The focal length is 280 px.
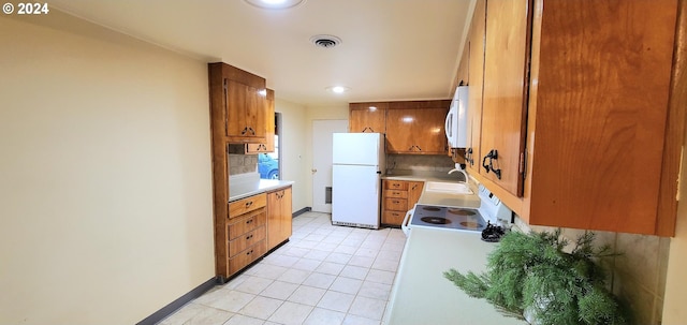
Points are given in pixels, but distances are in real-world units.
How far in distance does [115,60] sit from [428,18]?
208 centimetres

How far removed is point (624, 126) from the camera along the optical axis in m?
0.51

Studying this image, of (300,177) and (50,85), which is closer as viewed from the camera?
(50,85)

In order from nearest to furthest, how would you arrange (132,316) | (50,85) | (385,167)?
(50,85) → (132,316) → (385,167)

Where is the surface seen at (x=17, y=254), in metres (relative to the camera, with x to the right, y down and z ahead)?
(-1.74, 0.49, 1.48)

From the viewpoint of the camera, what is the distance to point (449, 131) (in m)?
2.33

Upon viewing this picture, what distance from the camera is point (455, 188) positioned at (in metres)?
3.56

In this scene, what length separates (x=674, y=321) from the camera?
50 centimetres

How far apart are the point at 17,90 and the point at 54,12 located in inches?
19.1

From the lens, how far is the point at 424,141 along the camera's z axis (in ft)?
15.2

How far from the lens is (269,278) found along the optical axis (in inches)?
115

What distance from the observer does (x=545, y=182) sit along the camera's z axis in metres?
0.55

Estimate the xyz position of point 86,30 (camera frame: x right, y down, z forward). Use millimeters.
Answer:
(-1601, -822, 1729)

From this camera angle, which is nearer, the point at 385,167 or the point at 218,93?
the point at 218,93

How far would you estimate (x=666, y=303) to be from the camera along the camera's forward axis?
0.53 metres

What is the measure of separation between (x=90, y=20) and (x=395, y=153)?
14.1 feet

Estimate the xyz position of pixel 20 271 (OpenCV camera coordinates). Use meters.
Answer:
(-1.74, 0.59, 1.50)

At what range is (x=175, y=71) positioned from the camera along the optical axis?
230 cm

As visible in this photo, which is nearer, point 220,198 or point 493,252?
point 493,252

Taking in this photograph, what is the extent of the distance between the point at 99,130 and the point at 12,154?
1.37 feet

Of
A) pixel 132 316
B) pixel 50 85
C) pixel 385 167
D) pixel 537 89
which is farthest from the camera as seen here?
pixel 385 167

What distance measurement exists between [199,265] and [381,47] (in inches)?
98.5

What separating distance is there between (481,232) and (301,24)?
1750 millimetres
